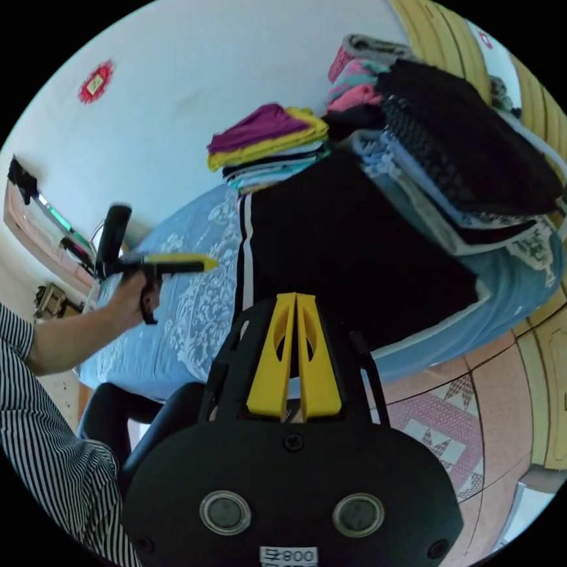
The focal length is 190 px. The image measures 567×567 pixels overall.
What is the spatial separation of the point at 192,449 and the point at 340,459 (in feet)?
0.143

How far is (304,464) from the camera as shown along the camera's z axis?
0.113 ft

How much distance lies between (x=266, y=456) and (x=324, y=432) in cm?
1.8

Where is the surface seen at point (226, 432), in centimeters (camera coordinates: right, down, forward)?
(-1.8, 4.4, 4.4)

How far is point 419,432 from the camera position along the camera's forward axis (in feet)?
1.938

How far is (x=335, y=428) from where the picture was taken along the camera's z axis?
0.043 m

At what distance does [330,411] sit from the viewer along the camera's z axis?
2.16 inches

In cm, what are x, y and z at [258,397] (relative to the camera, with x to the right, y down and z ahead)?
(-1.0, 4.2, 6.1)

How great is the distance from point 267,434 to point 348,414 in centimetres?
3.0

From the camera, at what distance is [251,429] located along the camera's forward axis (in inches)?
1.75

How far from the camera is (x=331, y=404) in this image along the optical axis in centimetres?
5.7

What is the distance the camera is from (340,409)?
0.055 m

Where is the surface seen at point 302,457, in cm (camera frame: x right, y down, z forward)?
(0.4, 4.7, 3.6)

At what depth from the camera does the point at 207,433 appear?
0.043m

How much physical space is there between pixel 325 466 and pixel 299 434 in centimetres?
1.2

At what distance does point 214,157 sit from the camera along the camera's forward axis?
61.2cm
